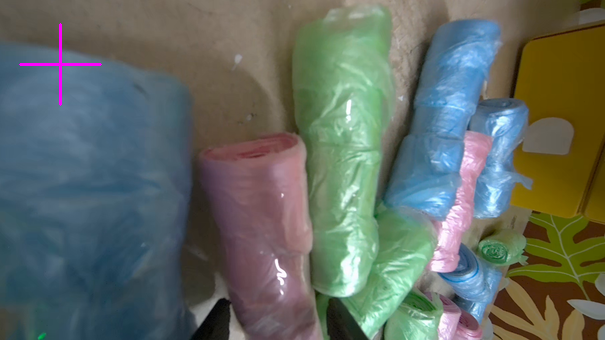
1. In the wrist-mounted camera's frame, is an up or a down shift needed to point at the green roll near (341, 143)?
up
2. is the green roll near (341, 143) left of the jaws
no
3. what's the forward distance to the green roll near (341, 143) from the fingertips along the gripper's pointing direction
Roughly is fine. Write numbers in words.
two centimetres
